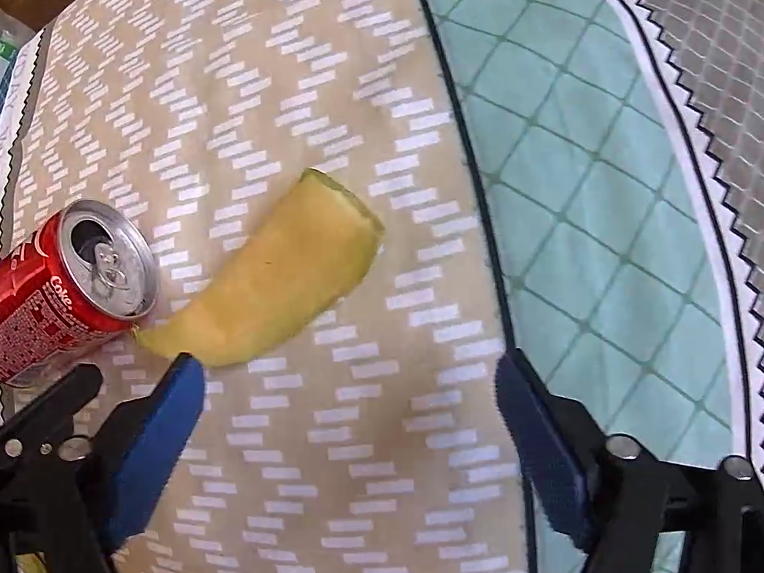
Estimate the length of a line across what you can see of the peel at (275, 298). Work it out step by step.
Actual span ≈ 3.9 cm
Edge pixels: (231, 253), (304, 328)
Apparent span = √((304 − 231)² + (328 − 253)²) = 105 px
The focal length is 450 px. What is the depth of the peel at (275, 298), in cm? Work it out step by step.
Distance = focal length × actual span ÷ apparent span = 450 × 3.9 ÷ 105 = 16.7 cm
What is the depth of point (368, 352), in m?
0.151
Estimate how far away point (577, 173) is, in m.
0.140
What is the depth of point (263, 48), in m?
0.196
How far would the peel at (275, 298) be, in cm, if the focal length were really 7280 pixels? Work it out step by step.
Distance = focal length × actual span ÷ apparent span = 7280 × 3.9 ÷ 105 = 270.4 cm
